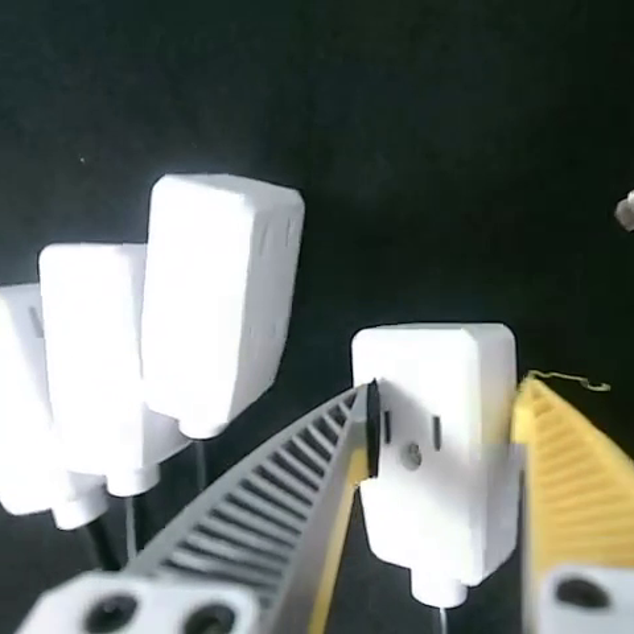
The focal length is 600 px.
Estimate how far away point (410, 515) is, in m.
0.11
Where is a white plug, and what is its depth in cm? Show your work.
Pixel: (223, 231)
Edges: (209, 437), (229, 175)
Span in the image = √((229 − 209)² + (437 − 175)²) = 263 px
Actual span ≈ 5.3 cm
Depth = focal length × actual span ÷ span in the image = 600 × 5.3 ÷ 263 = 12.1 cm
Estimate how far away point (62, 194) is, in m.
0.15
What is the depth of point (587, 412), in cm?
13.0
